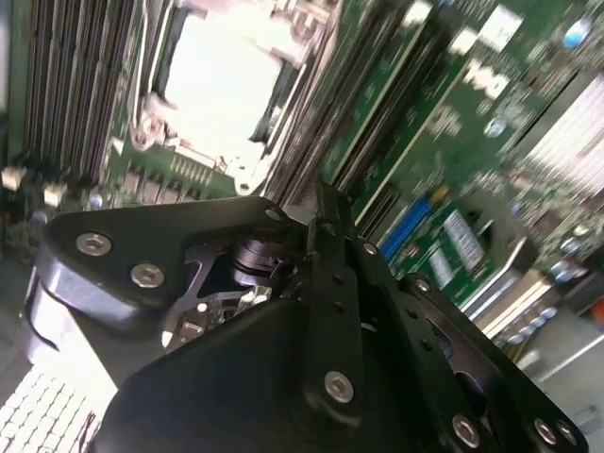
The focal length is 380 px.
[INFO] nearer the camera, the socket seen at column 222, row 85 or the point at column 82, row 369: the point at column 82, row 369
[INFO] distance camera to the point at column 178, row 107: 168 millimetres
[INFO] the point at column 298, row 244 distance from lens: 126 millimetres
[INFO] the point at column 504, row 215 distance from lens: 141 millimetres
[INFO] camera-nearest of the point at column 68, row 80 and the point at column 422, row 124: the point at column 422, row 124
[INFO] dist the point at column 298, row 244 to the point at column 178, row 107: 91 millimetres
